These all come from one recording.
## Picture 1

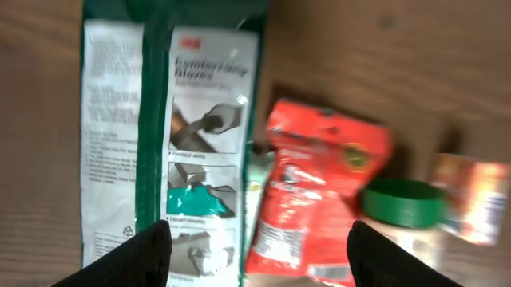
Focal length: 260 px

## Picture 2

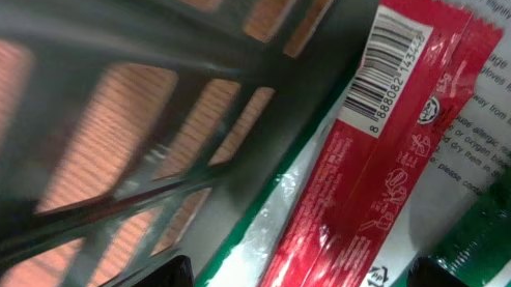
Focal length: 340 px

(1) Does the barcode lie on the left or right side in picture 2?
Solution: right
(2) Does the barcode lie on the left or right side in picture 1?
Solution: right
